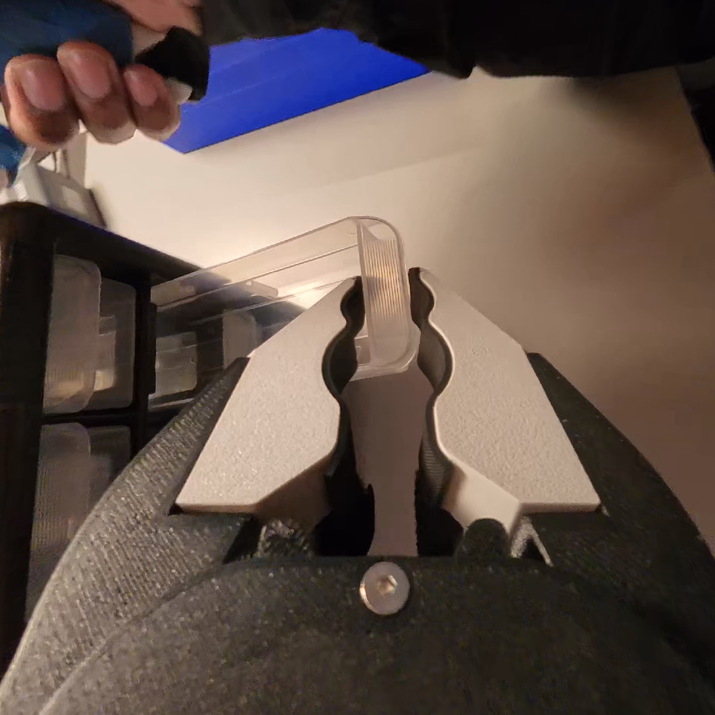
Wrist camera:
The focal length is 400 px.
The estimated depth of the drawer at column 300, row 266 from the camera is 172 millimetres.
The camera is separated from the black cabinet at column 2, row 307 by 125 millimetres.
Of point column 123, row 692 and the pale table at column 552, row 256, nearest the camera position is point column 123, row 692.
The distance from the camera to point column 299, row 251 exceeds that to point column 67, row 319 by 23 millimetres.
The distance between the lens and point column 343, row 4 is 160 millimetres.
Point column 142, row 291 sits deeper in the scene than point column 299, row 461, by 107 millimetres.
